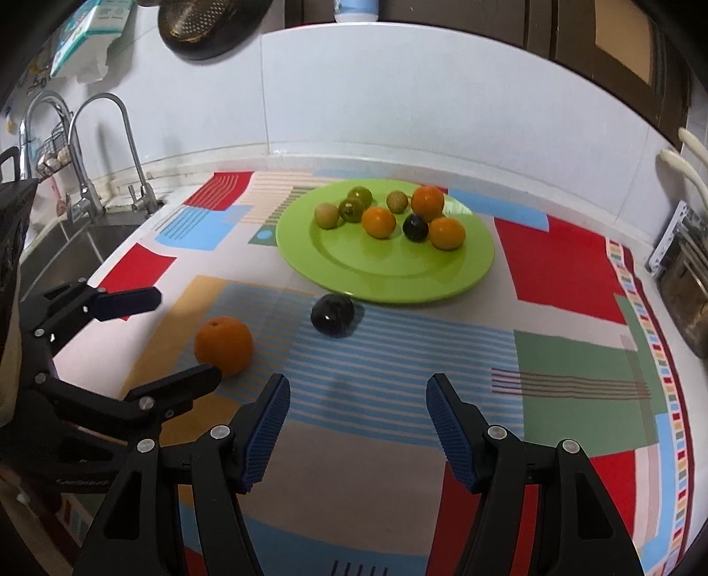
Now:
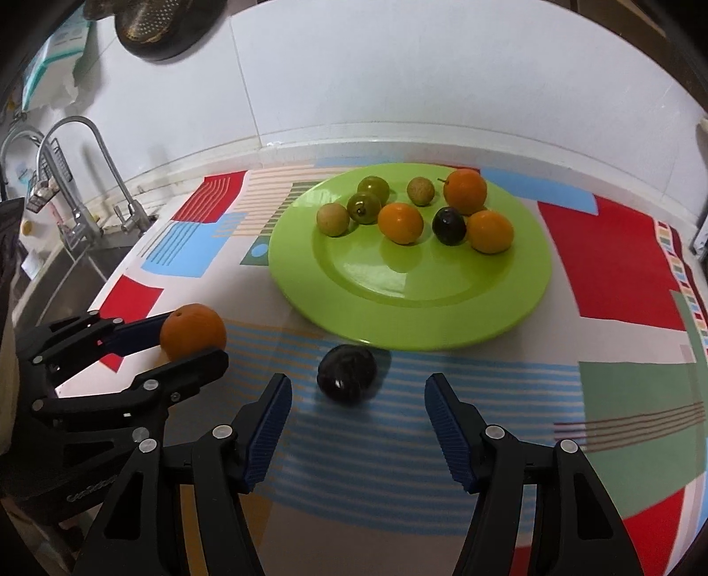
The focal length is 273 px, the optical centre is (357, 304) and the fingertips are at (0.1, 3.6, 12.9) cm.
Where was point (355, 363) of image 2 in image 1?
[340, 304]
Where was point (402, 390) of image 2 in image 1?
[373, 333]
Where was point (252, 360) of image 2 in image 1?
[253, 314]
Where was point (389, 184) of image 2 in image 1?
[372, 194]
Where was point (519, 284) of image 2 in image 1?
[465, 269]
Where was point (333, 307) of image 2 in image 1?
[324, 275]
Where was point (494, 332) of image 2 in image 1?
[442, 296]
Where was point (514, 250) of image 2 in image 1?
[464, 248]
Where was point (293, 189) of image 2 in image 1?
[293, 191]
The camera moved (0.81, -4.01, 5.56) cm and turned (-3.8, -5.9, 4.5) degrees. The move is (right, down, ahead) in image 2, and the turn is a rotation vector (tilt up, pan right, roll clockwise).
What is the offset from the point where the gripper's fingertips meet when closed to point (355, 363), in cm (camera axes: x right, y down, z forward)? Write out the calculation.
Same point in image 1: (340, 304)
Lens distortion: small
Without the rotation = (340, 304) rotated by (3.8, 5.9, -4.5) degrees = (367, 286)
Disparity in y = 286 - 363 = -77 px
Pixels from centre = 286 - 304 = -18 px
Depth = (focal length · move down - pixels from centre · move ahead) / disparity = (273 · (-4.01) - (-18) · 5.56) / (-77) = (-1094.73 - (-100.08)) / (-77) = -994.65 / (-77) = 12.9 cm
Right of the camera = (x - centre x) · depth / focal length = (355 - 357) · 12.9 / 273 = -0.1 cm
Down from the camera = (y - centre y) · depth / focal length = (363 - 304) · 12.9 / 273 = 2.8 cm
Offset = (right, down, depth) - fingertips = (-0.1, 2.8, 12.9) - (0.1, 3.6, 12.9) = (-0.2, -0.8, 0.0) cm
Between the fingers? yes
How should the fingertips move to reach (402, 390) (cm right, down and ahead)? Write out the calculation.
Same point in image 1: (373, 333)
Lens distortion: small
Without the rotation = (373, 333) rotated by (3.8, 5.9, -4.5) degrees = (403, 313)
Disparity in y = 313 - 390 = -77 px
Pixels from centre = 313 - 304 = 9 px
Depth = (focal length · move down - pixels from centre · move ahead) / disparity = (273 · (-4.01) - 9 · 5.56) / (-77) = (-1094.73 - 50.04) / (-77) = -1144.77 / (-77) = 14.9 cm
Right of the camera ≈ 2.5 cm
Down from the camera ≈ 4.9 cm
Offset = (right, down, depth) - fingertips = (2.5, 4.9, 14.9) - (0.1, 3.6, 12.9) = (2.4, 1.3, 2.0) cm
Between the fingers? no
